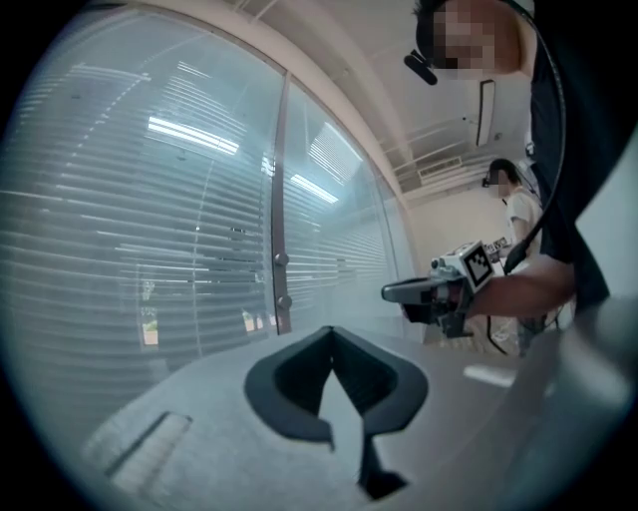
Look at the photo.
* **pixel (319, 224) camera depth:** 53.6 cm.
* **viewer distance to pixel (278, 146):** 46.0 cm.
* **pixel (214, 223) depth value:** 27.8 cm.
